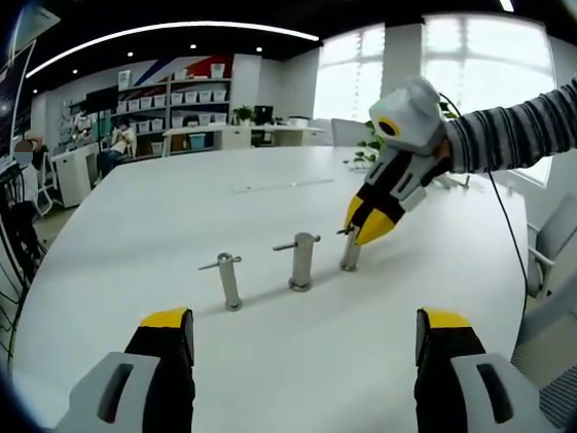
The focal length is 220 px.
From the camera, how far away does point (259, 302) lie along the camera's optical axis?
0.216m

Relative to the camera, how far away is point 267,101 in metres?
5.086

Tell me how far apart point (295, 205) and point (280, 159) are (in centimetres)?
45.8

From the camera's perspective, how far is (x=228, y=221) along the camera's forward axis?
37.2 centimetres

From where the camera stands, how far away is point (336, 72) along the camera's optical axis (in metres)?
3.396

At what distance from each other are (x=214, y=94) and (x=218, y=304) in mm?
5361

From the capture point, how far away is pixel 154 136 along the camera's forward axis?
4.138 m

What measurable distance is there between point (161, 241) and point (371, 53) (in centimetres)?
381.9

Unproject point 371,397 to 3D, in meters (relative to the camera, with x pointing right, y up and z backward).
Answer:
(0.064, -0.144, -0.119)

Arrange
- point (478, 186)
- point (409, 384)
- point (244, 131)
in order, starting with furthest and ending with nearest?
point (244, 131), point (478, 186), point (409, 384)

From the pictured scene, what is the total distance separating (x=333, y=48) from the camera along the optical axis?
3.296 metres

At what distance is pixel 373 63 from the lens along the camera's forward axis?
8.608 ft

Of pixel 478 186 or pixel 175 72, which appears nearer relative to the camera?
pixel 478 186

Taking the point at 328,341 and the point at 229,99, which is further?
the point at 229,99

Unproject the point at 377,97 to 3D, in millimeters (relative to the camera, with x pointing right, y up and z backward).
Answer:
(1329, 1812, -2747)

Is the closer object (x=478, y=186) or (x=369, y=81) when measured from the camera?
(x=478, y=186)

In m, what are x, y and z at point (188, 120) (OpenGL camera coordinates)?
(-2.338, 2.208, -4.350)

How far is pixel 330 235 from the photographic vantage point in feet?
1.144

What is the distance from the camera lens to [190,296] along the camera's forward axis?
21.2 centimetres

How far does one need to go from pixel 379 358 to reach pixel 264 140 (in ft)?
13.923

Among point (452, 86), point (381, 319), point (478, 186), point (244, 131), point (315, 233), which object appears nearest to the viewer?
point (381, 319)

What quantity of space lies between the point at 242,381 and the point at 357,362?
9.9cm

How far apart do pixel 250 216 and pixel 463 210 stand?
61.3 centimetres
